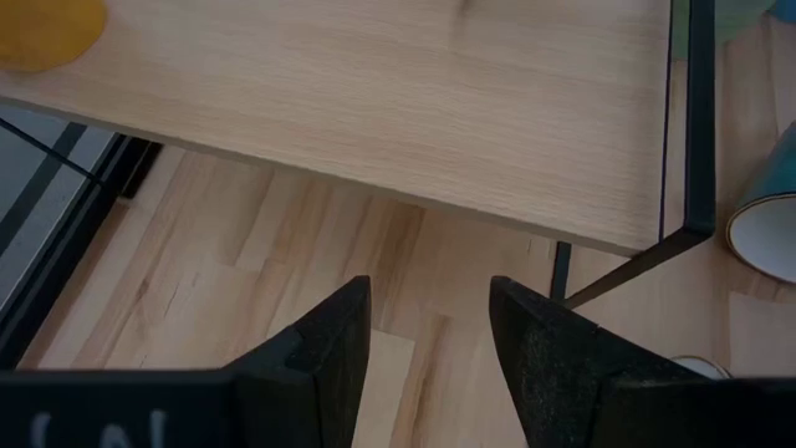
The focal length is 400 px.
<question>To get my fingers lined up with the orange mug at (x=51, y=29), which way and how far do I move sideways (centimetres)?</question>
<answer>Left: 20.2 centimetres.</answer>
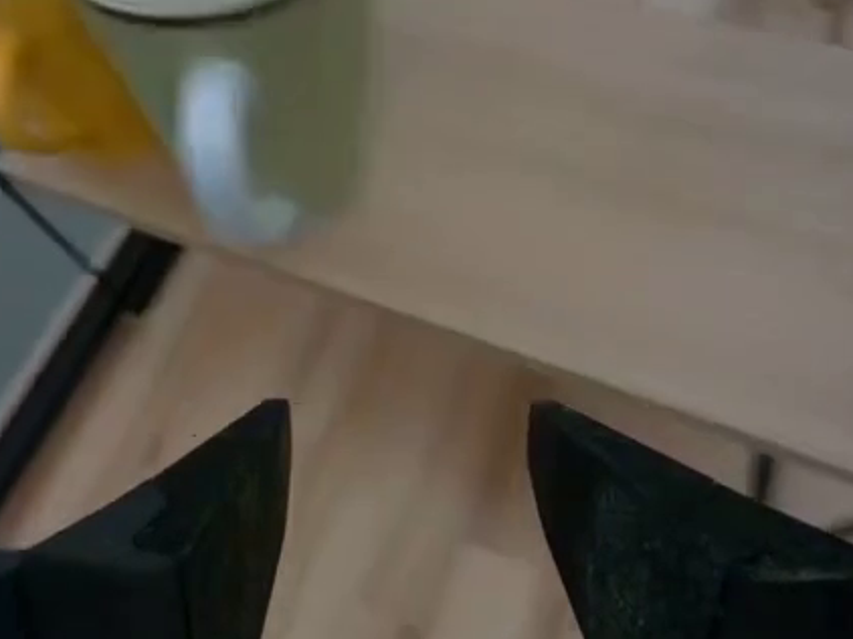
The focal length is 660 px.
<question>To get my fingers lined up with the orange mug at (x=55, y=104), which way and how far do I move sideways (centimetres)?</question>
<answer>Left: 12.8 centimetres.</answer>
